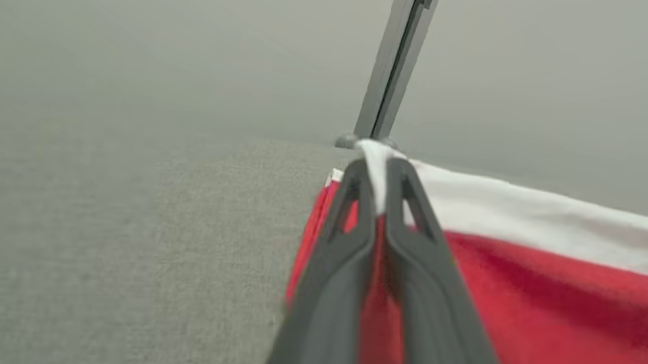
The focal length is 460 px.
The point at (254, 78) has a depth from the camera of 26.5 inches.
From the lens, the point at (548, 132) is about 30.8 inches away.
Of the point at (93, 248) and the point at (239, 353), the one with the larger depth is the point at (93, 248).
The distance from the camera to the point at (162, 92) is 26.4 inches.
